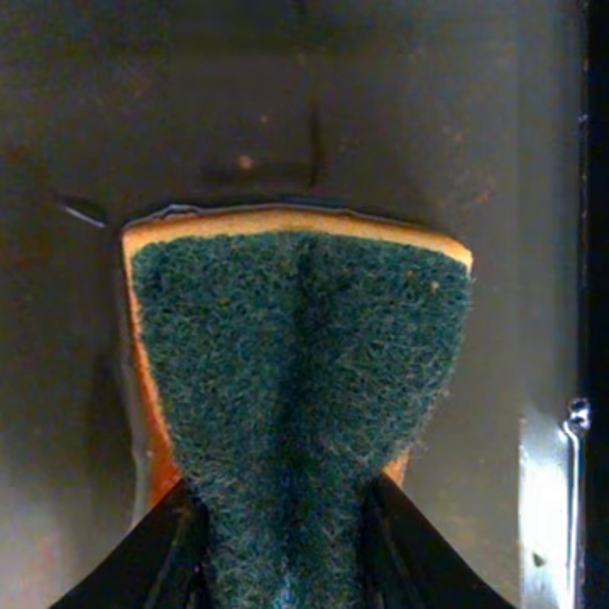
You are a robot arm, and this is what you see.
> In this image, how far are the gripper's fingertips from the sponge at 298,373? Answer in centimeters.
2.5 cm away.
